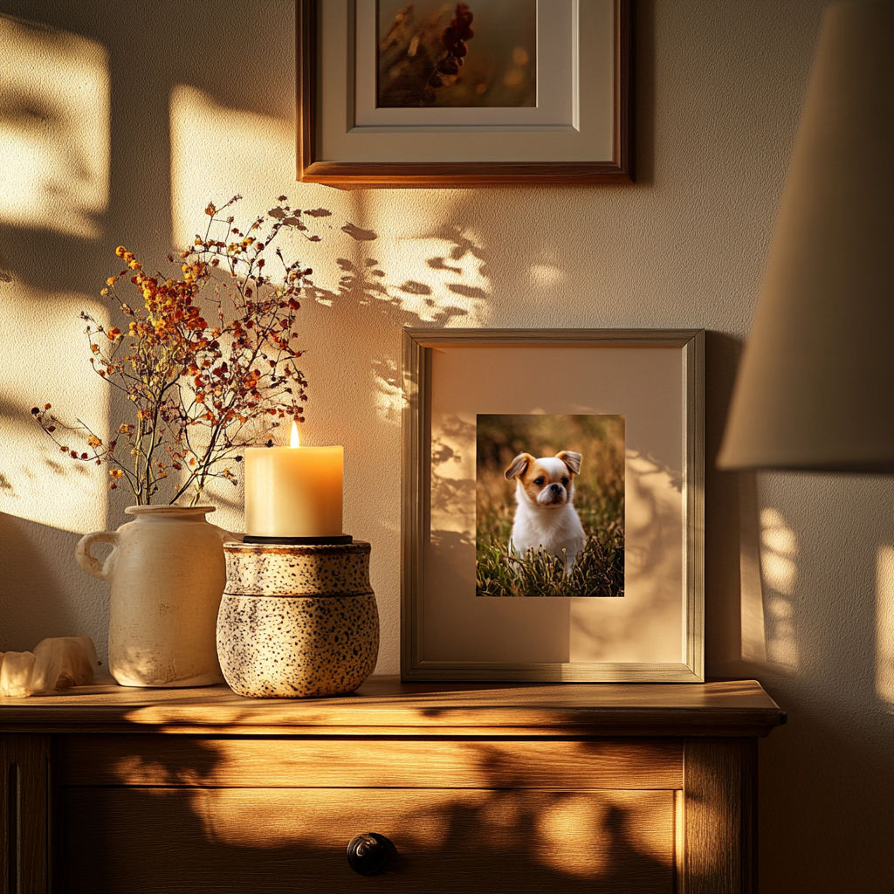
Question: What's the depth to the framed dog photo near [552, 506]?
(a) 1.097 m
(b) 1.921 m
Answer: (a)

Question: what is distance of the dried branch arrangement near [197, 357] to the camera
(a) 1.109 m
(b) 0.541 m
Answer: (a)

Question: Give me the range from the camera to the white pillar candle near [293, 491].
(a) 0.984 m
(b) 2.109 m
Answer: (a)

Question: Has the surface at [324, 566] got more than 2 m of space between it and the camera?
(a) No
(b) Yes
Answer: (a)

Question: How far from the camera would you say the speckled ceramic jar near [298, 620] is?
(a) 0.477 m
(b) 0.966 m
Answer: (b)

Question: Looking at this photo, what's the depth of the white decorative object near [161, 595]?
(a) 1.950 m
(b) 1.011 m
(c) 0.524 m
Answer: (b)

